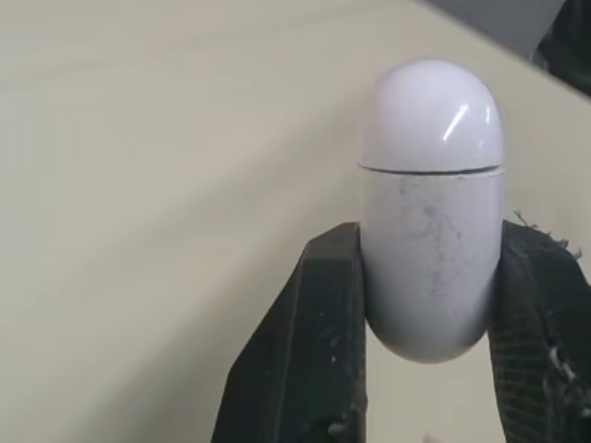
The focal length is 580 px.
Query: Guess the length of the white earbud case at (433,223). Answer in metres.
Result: 0.042 m
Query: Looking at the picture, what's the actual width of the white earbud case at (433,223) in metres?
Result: 0.019 m
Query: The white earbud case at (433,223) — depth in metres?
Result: 0.075 m
